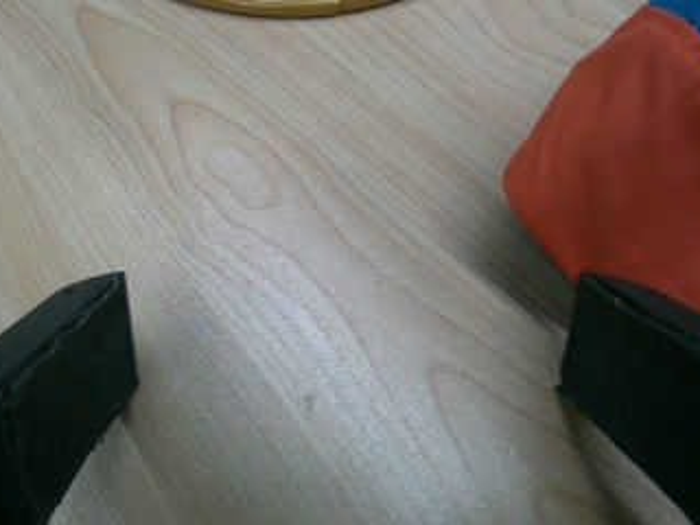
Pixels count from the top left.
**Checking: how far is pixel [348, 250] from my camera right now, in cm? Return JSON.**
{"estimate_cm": 11.1}

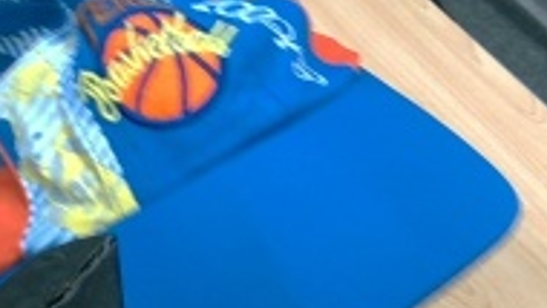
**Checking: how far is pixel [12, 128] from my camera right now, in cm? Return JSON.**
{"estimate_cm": 19.6}

